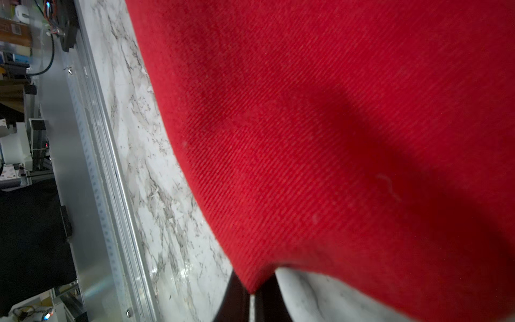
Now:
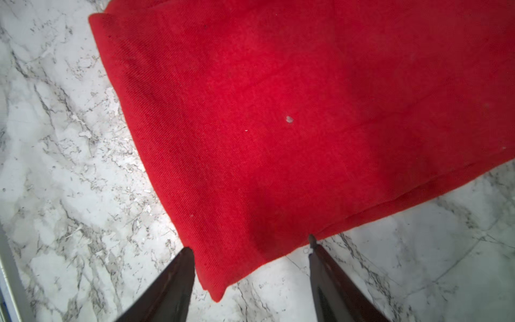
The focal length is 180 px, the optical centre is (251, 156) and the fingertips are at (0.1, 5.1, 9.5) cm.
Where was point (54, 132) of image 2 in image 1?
[134, 91]
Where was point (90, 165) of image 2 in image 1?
[157, 125]
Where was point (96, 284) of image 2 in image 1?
[171, 249]
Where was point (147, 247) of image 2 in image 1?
[205, 231]
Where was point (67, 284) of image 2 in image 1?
[156, 239]
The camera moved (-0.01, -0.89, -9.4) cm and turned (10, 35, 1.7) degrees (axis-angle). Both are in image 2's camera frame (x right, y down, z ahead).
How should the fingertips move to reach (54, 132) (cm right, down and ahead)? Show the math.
Same point in image 1: (134, 91)
Lens distortion: small
With the camera's turn undone = (134, 91) rotated by (-10, -35, -1.7) degrees = (-165, 82)
Shift in x = -165 - 54 = -219 px
Pixels from centre = -165 - 251 = -416 px
Depth = (focal length * move right - pixels from centre * move ahead) / shift = (180 * (-0.01) - (-416) * (-9.4)) / (-219) = (-1.8 - 3910.4) / (-219) = -3912.2 / (-219) = 17.9 cm
Right of the camera: about -19.6 cm
Down from the camera: about -2.2 cm
Offset = (right, down, depth) - fingertips = (-19.6, -2.2, 17.9) - (0.1, 5.1, 9.5) = (-19.7, -7.3, 8.4) cm
Between the fingers? no
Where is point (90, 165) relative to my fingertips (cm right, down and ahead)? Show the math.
Same point in image 1: (157, 125)
Lens distortion: small
With the camera's turn undone = (157, 125) rotated by (-10, -35, -1.7) degrees = (-90, 153)
Shift in x = -90 - 90 = -180 px
Pixels from centre = -90 - 251 = -341 px
Depth = (focal length * move right - pixels from centre * move ahead) / shift = (180 * (-0.01) - (-341) * (-9.4)) / (-180) = (-1.8 - 3205.4) / (-180) = -3207.2 / (-180) = 17.8 cm
Right of the camera = (x - centre x) * depth / focal length = (90 - 251) * 17.8 / 180 = -15.9 cm
Down from the camera = (y - centre y) * depth / focal length = (165 - 156) * 17.8 / 180 = 0.9 cm
Offset = (right, down, depth) - fingertips = (-15.9, 0.9, 17.8) - (0.1, 5.1, 9.5) = (-16.0, -4.2, 8.3) cm
Between the fingers? no
